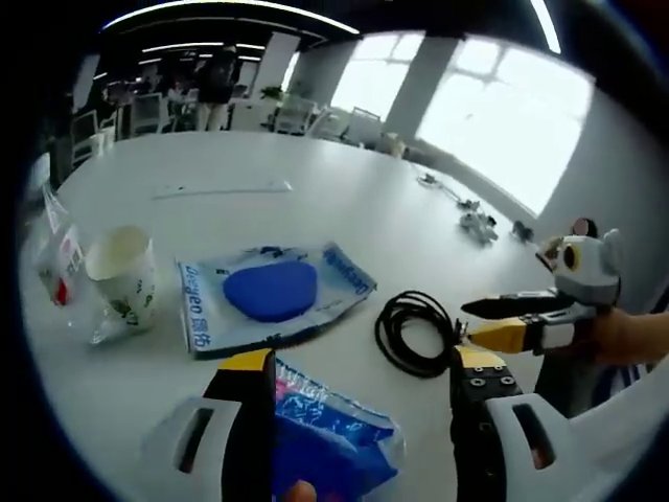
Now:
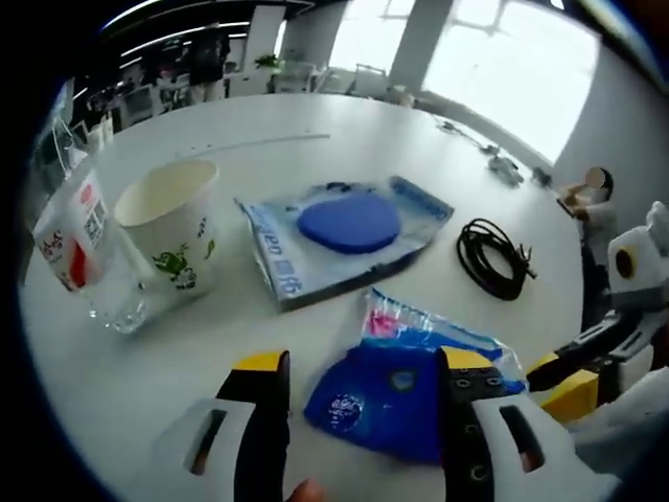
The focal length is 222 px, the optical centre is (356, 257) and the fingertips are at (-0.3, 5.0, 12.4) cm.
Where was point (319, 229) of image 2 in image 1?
[237, 295]
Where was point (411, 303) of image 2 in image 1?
[306, 373]
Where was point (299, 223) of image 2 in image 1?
[224, 286]
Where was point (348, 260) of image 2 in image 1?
[255, 327]
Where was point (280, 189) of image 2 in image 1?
[227, 247]
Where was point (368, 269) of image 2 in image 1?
[265, 338]
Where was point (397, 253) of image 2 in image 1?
[299, 326]
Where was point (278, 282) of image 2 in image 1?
[192, 337]
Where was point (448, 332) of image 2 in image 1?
[340, 405]
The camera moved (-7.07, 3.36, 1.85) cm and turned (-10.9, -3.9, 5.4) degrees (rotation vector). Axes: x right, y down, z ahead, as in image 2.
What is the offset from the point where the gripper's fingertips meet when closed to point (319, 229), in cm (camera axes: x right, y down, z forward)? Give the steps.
Match in image 1: (237, 295)
Lens distortion: too large to triangulate
Depth by eye ≈ 19.3 cm
Right of the camera = (x − centre x) × depth ÷ focal length = (319 − 356) × 19.3 ÷ 222 = -3.2 cm
Down from the camera = (y − centre y) × depth ÷ focal length = (229 − 257) × 19.3 ÷ 222 = -2.4 cm
From the fingertips = (right, down, depth) − fingertips = (-3.2, -2.4, 19.3) − (-0.3, 5.0, 12.4) = (-2.9, -7.4, 6.9) cm
Is that point where the fingertips would close? no
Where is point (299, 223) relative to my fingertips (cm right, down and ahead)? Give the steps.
Match in image 1: (224, 286)
Lens distortion: too large to triangulate
Depth by eye ≈ 19.3 cm
Right of the camera ≈ -5.1 cm
Down from the camera ≈ -3.1 cm
From the fingertips = (right, down, depth) − fingertips = (-5.1, -3.1, 19.3) − (-0.3, 5.0, 12.4) = (-4.8, -8.1, 6.9) cm
Is that point where the fingertips would close? no
